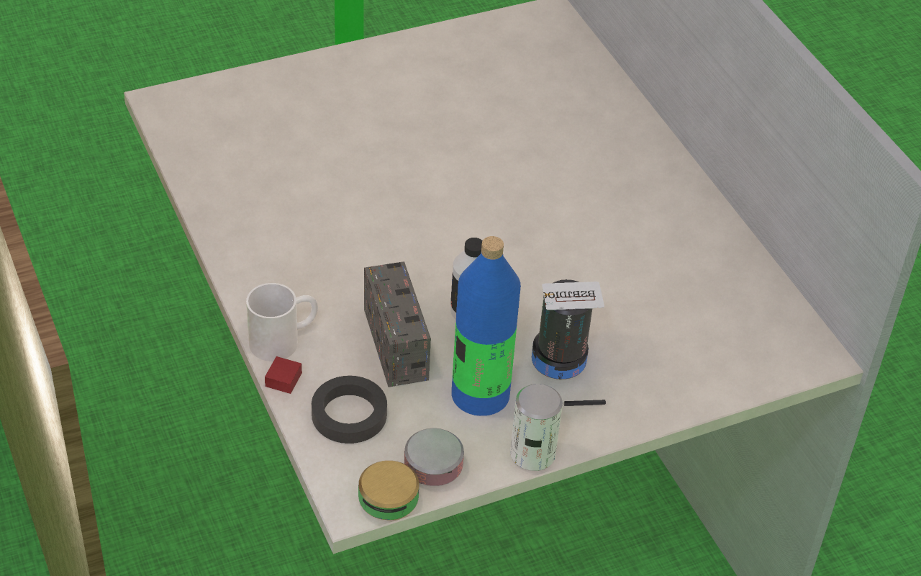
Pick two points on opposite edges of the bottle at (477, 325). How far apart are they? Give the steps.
Actual size ≈ 8.6 cm
Opposite edges: (455, 323), (516, 329)
Apparent size = sqrt((516 - 455)^2 + (329 - 323)^2) = 61 px
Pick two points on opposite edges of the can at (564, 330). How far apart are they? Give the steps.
Actual size ≈ 7.2 cm
Opposite edges: (539, 327), (588, 333)
Apparent size = sqrt((588 - 539)^2 + (333 - 327)^2) = 49 px
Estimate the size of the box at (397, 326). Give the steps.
Actual size ≈ 19.0 cm
Opposite edges: (379, 265), (415, 382)
Apparent size = sqrt((415 - 379)^2 + (382 - 265)^2) = 122 px
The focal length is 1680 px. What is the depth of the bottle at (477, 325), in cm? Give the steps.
Distance from the camera = focal length * actual size / apparent size = 1680 * 8.6 / 61 = 236.9 cm
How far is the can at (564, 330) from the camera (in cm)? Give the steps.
Distance from the camera = focal length * actual size / apparent size = 1680 * 7.2 / 49 = 246.9 cm
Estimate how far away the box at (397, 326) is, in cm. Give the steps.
Distance from the camera = focal length * actual size / apparent size = 1680 * 19.0 / 122 = 261.6 cm
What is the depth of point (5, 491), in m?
3.273
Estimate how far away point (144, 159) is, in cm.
397.9
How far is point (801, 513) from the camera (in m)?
2.901
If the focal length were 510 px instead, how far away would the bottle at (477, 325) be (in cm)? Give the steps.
Distance from the camera = focal length * actual size / apparent size = 510 * 8.6 / 61 = 71.9 cm
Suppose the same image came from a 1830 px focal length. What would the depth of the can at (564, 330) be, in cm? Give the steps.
Distance from the camera = focal length * actual size / apparent size = 1830 * 7.2 / 49 = 268.9 cm
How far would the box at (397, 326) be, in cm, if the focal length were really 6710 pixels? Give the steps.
Distance from the camera = focal length * actual size / apparent size = 6710 * 19.0 / 122 = 1045.0 cm
